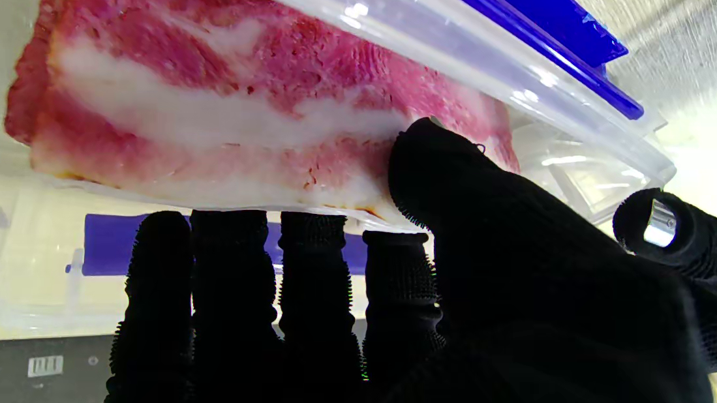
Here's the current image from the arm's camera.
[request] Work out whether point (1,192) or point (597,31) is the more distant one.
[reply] point (1,192)
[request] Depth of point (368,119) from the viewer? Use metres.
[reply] 0.093
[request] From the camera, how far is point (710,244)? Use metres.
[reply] 0.126
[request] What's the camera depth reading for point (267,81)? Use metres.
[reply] 0.082
